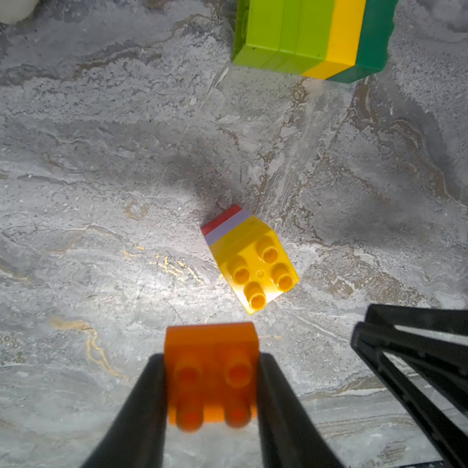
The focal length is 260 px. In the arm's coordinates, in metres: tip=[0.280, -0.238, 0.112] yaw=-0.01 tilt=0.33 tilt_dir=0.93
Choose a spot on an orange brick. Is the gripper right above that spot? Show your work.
Orange brick: pixel (212, 377)
Spot straight below the gripper: (214, 370)
Error right in the picture ~ -0.002 m
Error up in the picture ~ 0.005 m, after correcting for the viewing angle (in raw pixels, the point is below the landing spot)
Picture right, in the arm's axes = (cos(yaw), sin(yaw)) = (cos(-0.01), sin(-0.01)) = (1.000, -0.010)
Picture up, in the arm's axes = (-sin(yaw), cos(yaw)) = (0.010, 1.000)
Move = error right * picture right + error up * picture up = -0.002 * (1.000, -0.010) + 0.005 * (0.010, 1.000) = (-0.002, 0.005) m
New position = tip + move = (0.280, -0.238) + (-0.002, 0.005) = (0.278, -0.233) m
Distance to move = sqrt((-0.002)**2 + 0.005**2) = 0.005 m
Lined up (within 0.02 m)? 0.005 < 0.02, so yes
